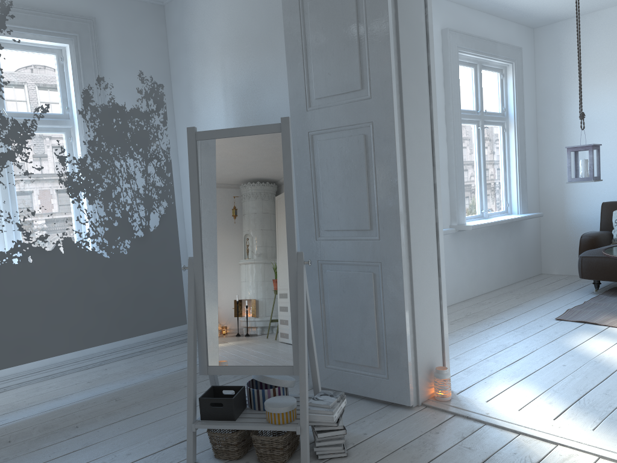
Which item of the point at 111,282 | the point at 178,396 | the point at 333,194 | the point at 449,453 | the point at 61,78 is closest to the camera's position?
the point at 449,453

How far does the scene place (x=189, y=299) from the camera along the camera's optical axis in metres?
2.44

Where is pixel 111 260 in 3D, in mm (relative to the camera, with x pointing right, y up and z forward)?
(-1289, -127, 3500)

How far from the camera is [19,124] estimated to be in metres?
3.12

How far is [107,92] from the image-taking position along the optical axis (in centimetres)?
399

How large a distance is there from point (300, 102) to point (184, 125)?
1.62 m

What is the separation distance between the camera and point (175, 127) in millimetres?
4370

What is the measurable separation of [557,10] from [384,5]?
150 inches

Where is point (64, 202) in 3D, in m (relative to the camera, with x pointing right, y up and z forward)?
(-1.79, 0.28, 3.92)

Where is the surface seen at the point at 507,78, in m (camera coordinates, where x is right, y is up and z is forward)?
(2.13, 1.74, 5.71)

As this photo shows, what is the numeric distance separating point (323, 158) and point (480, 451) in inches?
64.2

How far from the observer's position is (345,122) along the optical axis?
2.80 meters

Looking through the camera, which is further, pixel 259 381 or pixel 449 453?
pixel 259 381

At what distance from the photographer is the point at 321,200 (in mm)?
2967

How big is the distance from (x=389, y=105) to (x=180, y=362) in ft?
7.85

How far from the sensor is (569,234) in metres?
6.03

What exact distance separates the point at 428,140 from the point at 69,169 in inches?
103

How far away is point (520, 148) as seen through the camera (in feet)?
18.9

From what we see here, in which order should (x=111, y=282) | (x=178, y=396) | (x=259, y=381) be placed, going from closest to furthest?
(x=259, y=381), (x=178, y=396), (x=111, y=282)

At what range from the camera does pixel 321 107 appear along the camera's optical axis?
2.89 meters

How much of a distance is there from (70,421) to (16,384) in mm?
909

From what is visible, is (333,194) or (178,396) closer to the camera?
(333,194)
